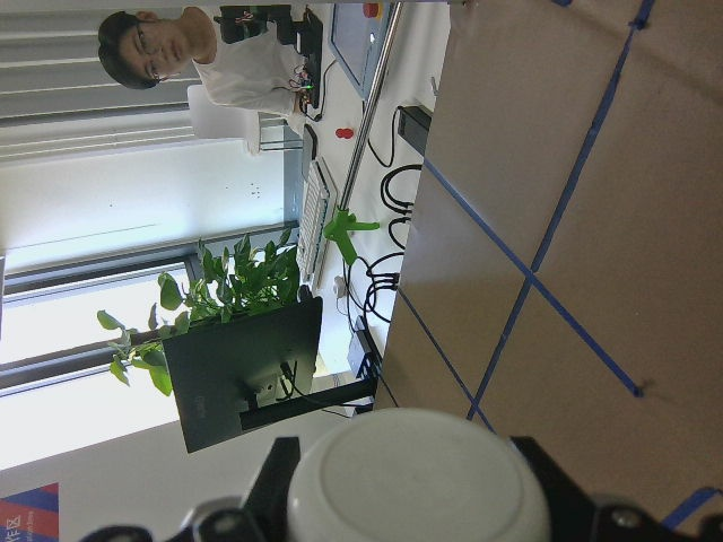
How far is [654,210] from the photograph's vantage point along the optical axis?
1.330ft

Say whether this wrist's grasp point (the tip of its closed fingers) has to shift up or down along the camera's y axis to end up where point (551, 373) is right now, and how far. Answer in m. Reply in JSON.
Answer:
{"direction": "down", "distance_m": 0.050}

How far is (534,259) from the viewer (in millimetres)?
543

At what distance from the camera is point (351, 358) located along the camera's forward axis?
132.5 centimetres

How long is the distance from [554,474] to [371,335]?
1077 millimetres

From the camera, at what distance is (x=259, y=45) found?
1.443 meters

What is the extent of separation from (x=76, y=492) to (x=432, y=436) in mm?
2753

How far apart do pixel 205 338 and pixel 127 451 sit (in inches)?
75.13

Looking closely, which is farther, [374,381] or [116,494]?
[116,494]

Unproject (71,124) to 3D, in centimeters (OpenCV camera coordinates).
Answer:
(-179.1, -89.8, 321.2)

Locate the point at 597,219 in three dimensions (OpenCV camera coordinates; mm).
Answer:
(204, -45, 459)

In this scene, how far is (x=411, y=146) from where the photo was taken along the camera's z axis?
2.867 ft

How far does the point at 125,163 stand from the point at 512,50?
136.36 inches

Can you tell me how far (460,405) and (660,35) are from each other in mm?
533

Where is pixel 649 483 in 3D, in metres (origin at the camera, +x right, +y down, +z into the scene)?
(0.254, 0.190, 0.466)

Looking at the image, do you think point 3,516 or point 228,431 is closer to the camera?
point 228,431

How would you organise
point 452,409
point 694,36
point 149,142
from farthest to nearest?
point 149,142 → point 452,409 → point 694,36

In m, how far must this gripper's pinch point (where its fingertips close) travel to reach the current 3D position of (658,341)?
0.350

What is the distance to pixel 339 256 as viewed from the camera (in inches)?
52.29

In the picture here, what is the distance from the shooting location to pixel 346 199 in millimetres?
1000

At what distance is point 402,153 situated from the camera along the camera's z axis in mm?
902

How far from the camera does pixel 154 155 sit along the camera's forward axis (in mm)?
3517

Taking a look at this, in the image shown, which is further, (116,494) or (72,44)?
(72,44)

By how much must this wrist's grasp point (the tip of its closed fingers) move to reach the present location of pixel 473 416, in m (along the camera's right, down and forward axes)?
(0.140, 0.143, 0.565)

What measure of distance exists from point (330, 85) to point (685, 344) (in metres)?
0.931

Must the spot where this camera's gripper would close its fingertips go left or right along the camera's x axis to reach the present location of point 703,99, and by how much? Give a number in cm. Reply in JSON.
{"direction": "right", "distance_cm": 21.8}

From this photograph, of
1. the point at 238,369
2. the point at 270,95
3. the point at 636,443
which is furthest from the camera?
the point at 270,95
